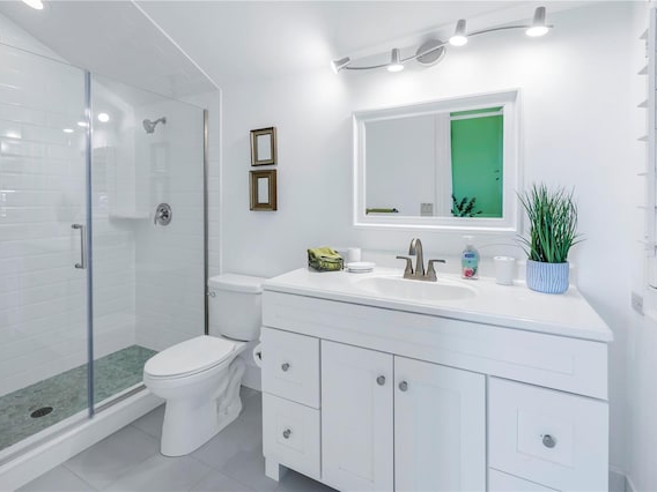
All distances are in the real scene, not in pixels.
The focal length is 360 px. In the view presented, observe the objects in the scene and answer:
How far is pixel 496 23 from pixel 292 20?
0.93m

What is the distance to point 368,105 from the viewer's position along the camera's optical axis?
1845 millimetres

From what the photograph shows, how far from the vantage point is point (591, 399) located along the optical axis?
994 millimetres

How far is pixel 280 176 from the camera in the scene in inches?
84.1

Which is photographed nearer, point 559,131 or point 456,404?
point 456,404

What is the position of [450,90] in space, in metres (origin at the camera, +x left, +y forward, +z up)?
(-0.56, 1.65, 0.71)

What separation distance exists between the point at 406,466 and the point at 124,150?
248 cm

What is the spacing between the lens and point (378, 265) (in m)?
1.85

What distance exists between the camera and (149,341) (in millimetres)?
2610

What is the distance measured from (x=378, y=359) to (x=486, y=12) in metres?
1.48

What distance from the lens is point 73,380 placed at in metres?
2.06

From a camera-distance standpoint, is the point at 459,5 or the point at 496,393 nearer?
the point at 496,393

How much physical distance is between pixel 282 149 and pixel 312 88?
14.9 inches

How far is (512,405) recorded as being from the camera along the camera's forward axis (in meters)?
1.09

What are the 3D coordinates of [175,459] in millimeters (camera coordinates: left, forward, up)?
(737, 1697, -1025)

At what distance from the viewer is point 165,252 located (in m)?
2.55

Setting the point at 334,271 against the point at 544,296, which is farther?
the point at 334,271

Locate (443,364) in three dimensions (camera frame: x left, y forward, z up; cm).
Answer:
(-38, 118, -39)

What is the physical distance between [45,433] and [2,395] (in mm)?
580

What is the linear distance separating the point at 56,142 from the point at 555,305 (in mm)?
2748

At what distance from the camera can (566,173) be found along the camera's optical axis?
1.48 metres

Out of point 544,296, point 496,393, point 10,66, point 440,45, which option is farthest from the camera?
point 10,66

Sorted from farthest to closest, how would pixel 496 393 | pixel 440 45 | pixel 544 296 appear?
pixel 440 45 > pixel 544 296 > pixel 496 393
